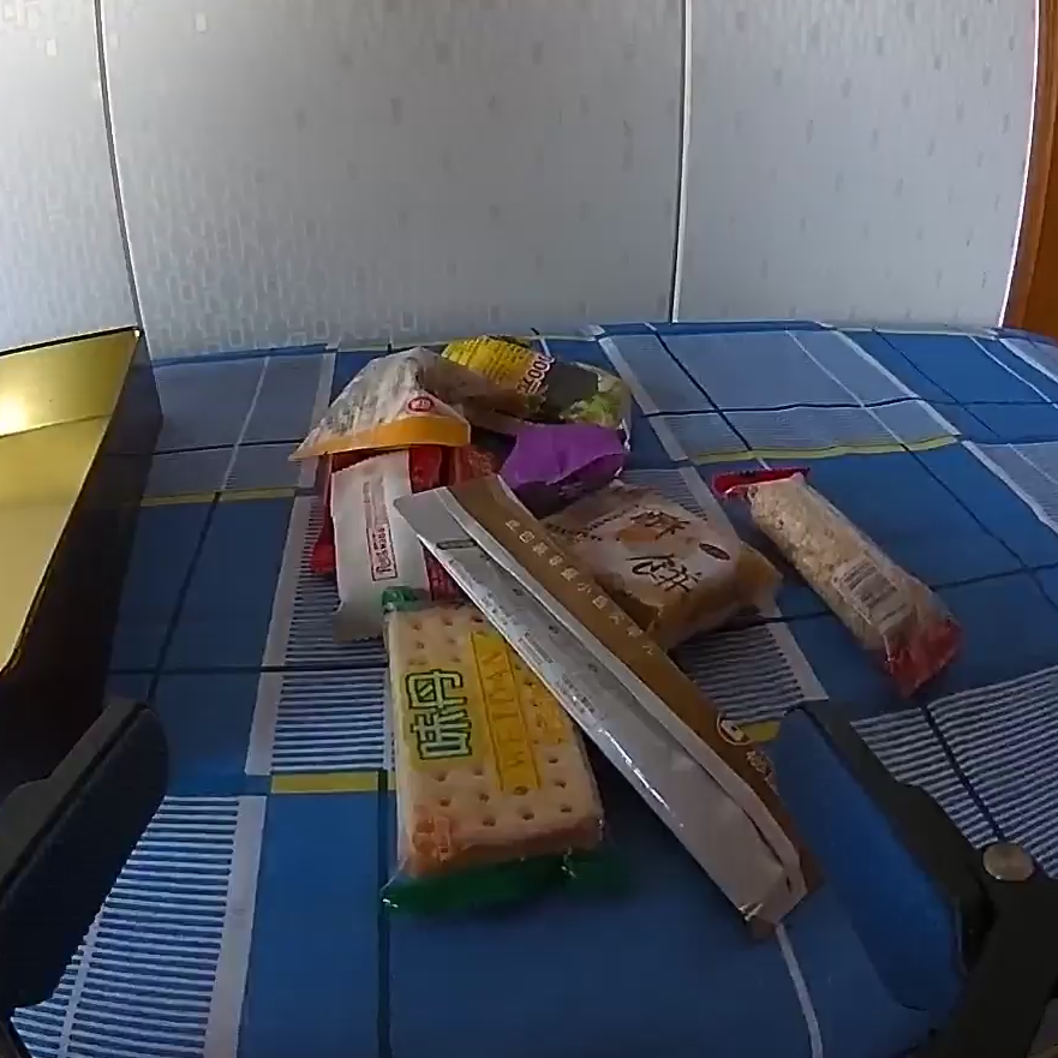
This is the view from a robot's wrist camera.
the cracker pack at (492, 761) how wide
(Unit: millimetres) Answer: 50 mm wide.
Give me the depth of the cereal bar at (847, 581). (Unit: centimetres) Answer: Somewhere near 23.4 cm.
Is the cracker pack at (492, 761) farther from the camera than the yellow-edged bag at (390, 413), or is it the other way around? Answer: Looks like the yellow-edged bag.
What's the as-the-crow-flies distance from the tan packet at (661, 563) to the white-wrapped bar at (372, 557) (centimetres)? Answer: ~10.0 cm
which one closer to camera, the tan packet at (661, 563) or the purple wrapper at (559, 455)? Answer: The closer one is the tan packet.
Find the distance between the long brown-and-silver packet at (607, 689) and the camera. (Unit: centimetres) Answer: 19.5 cm.
